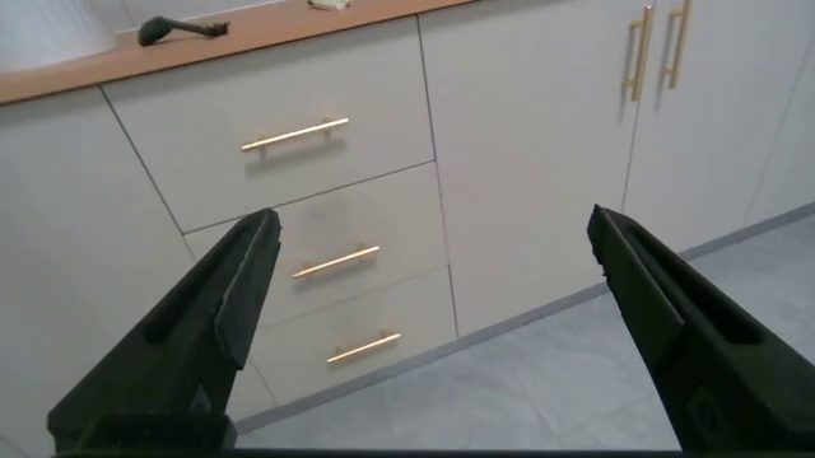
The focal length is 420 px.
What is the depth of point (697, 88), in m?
0.84
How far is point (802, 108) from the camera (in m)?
1.00
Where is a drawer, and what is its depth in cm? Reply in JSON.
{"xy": [199, 108], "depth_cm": 54.7}
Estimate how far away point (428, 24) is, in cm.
59.7
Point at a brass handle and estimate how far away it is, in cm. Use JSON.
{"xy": [329, 125], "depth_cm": 60.4}
